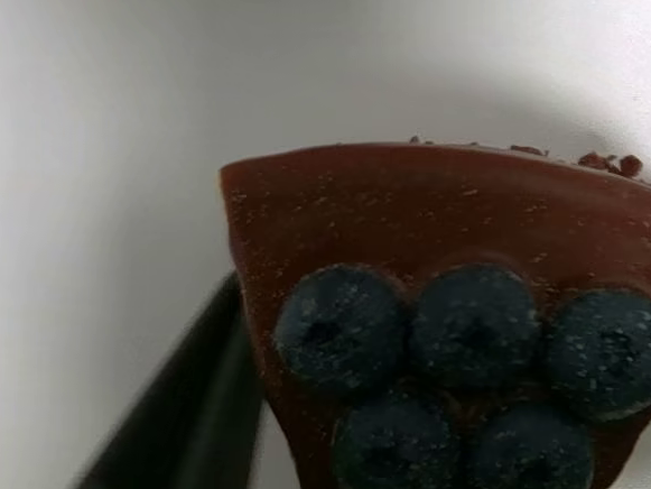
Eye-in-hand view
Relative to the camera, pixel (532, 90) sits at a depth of 14 cm.
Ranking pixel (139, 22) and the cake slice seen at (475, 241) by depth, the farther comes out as pixel (139, 22).
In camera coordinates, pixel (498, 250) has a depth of 9 cm.
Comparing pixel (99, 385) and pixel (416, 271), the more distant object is pixel (99, 385).
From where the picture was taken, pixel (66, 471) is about 15 cm away.
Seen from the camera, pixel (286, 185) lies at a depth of 9 cm.
